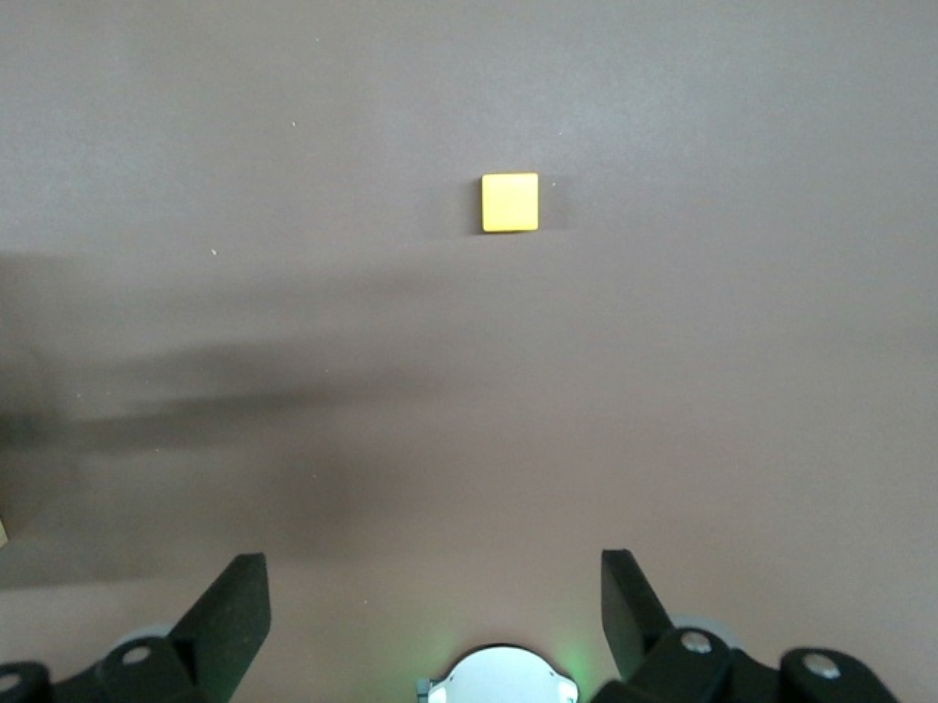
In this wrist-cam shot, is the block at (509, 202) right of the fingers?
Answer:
Yes
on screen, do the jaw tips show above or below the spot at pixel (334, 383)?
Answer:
Below
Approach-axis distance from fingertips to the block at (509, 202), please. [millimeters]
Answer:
370 mm
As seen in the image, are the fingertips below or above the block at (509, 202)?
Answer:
Below
